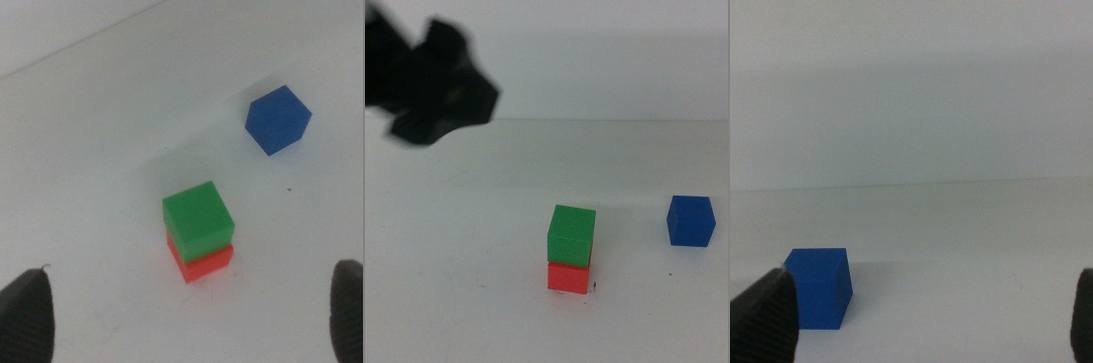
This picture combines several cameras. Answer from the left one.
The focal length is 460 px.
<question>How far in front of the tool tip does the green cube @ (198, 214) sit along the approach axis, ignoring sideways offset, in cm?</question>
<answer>25 cm</answer>
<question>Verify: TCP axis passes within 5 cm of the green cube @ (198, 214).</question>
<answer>no</answer>
